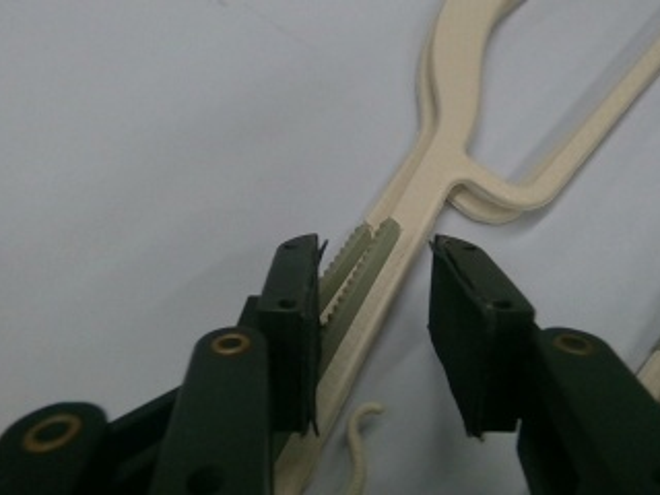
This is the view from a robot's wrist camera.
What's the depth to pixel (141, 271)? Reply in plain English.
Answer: Roughly 123 millimetres from the viewpoint.
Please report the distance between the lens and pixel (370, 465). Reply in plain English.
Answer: Approximately 100 millimetres.
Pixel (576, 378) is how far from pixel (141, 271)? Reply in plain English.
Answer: I'd say 106 millimetres.
